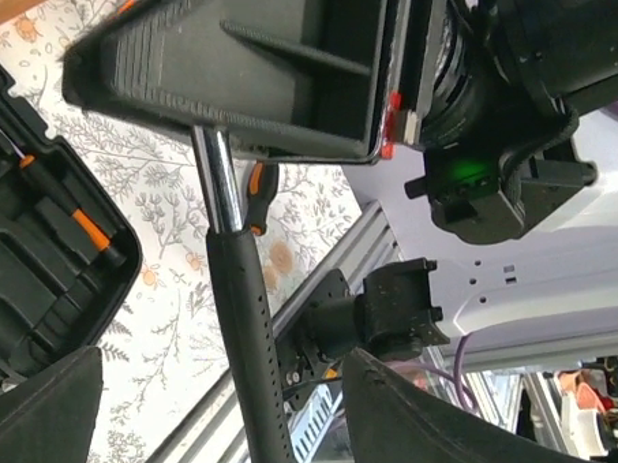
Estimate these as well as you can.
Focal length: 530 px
<question>Report the distance the screwdriver at (x=36, y=175) lies ahead of the fingertips along the gripper's heading.</question>
<answer>19.6cm forward.</answer>
<question>Tell me whether the screwdriver at (x=36, y=175) sits left of the fingers. Reply YES or NO.</question>
<answer>YES</answer>
